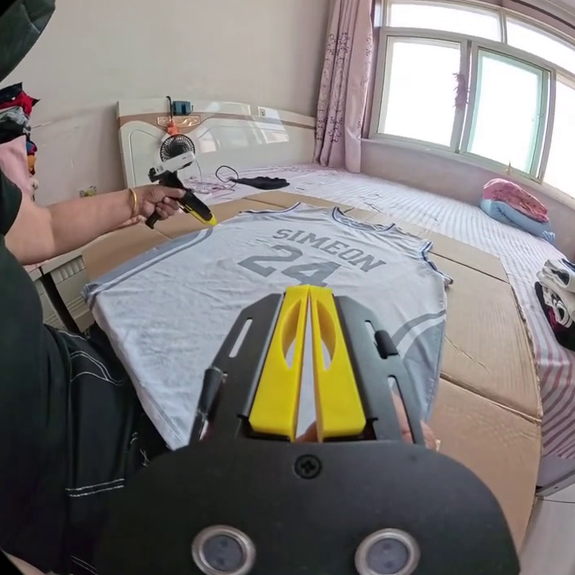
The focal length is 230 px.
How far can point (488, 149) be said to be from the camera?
1.530 metres

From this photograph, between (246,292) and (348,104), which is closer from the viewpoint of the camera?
(246,292)

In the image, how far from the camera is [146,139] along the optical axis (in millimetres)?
1038

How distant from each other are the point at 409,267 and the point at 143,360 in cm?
56.6

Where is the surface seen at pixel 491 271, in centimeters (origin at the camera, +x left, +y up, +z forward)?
(-62.8, 5.2, 53.3)

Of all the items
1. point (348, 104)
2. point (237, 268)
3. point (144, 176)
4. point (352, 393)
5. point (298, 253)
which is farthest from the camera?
point (348, 104)

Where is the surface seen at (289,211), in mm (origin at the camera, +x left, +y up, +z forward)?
(-4, 277, 811)

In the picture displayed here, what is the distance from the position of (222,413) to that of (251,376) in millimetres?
16

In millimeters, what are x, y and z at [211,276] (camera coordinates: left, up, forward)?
(151, 23, 446)

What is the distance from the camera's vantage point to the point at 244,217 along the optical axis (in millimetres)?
738

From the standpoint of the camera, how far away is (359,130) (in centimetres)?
201.3

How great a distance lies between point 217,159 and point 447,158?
2.061m

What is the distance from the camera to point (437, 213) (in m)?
1.120

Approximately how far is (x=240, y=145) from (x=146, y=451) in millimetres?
1877

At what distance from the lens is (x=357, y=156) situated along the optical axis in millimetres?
2104

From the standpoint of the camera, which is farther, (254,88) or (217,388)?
(254,88)

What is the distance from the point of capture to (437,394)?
23.5 centimetres

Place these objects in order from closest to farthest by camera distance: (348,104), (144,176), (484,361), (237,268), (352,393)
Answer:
1. (352,393)
2. (484,361)
3. (237,268)
4. (144,176)
5. (348,104)

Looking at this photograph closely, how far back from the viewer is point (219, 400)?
0.218 feet

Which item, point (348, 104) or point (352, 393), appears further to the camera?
point (348, 104)

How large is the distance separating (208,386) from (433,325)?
1.249 feet

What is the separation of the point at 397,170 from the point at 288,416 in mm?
2562

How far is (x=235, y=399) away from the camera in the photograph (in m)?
0.066
